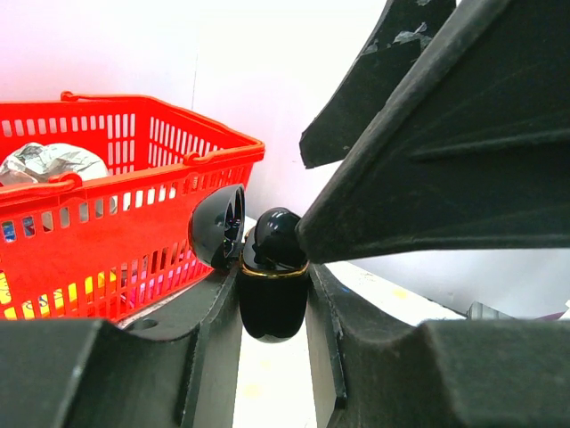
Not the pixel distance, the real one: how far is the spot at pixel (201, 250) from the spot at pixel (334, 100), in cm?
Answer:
9.8 centimeters
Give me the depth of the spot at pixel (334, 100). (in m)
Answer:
0.159 meters
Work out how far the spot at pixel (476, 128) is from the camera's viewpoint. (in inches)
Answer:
2.7 inches
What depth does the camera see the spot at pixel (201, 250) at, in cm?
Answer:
10.0 centimeters
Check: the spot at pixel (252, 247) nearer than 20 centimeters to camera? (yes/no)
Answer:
yes
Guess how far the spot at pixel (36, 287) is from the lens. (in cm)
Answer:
34.8 centimeters
